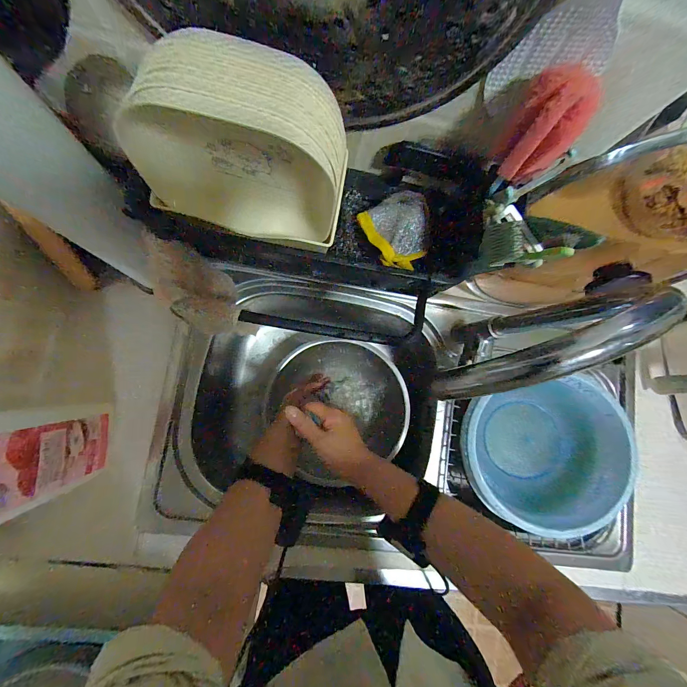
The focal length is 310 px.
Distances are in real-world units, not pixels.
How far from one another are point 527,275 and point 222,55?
546 mm

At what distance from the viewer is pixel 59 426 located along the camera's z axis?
0.327m

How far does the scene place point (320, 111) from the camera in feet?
0.653

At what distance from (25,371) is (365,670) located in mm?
542

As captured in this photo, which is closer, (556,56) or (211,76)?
(211,76)

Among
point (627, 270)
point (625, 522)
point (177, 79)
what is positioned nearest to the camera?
point (177, 79)

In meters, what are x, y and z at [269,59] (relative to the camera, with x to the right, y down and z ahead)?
(-0.045, -0.170, 0.188)

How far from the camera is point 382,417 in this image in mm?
604

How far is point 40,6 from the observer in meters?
0.198

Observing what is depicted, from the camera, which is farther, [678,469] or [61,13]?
[678,469]

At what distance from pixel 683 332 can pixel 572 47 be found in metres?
0.641

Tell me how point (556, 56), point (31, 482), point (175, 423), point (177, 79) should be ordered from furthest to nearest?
point (175, 423) → point (31, 482) → point (556, 56) → point (177, 79)

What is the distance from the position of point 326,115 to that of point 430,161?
12.8cm

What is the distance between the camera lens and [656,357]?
0.574 metres

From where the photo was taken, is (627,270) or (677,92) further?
(627,270)

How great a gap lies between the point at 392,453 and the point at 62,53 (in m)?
0.607

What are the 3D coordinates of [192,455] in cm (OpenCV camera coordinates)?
(-21.8, 16.1, 44.5)

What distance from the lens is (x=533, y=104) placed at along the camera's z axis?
0.205m

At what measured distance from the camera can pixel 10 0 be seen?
0.186 meters

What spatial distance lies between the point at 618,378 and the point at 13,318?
891 millimetres

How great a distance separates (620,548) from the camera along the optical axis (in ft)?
1.648

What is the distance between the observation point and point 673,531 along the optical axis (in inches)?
22.25

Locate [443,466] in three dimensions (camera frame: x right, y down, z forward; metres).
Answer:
(0.158, 0.195, 0.492)
